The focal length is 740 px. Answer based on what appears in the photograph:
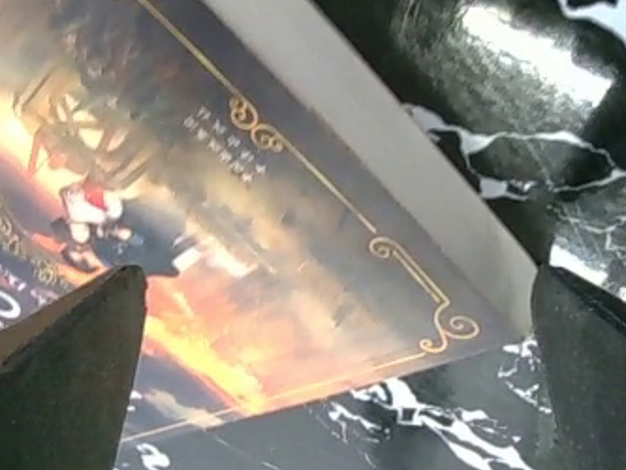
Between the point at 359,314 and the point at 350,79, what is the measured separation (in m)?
0.056

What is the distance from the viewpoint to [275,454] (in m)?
0.278

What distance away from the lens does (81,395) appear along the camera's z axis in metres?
0.116

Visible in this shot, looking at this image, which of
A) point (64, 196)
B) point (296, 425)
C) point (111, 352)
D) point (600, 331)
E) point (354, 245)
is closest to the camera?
point (600, 331)

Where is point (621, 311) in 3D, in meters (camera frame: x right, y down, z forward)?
(0.048, 0.012, 0.112)

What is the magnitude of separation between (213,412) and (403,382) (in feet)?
0.192

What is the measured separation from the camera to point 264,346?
0.632 ft

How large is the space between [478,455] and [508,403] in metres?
0.031

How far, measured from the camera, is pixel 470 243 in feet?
0.500

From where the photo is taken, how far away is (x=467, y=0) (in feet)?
0.425

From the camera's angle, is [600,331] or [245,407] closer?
[600,331]

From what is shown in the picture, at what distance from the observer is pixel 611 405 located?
105 mm

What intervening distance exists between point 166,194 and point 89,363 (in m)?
0.054

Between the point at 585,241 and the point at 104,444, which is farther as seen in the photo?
the point at 585,241

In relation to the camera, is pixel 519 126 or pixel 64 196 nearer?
pixel 519 126

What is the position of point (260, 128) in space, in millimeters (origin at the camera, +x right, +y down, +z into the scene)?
(-10, -20, 141)

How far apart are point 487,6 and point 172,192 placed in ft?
0.254

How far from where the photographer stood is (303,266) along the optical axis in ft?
0.540

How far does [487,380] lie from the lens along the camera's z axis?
7.94 inches

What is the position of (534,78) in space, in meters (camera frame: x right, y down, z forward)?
(0.042, -0.029, 0.135)

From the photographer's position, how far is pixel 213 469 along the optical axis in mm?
307

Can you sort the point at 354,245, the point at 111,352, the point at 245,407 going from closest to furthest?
the point at 111,352 < the point at 354,245 < the point at 245,407

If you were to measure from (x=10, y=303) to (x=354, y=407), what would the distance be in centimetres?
10.9
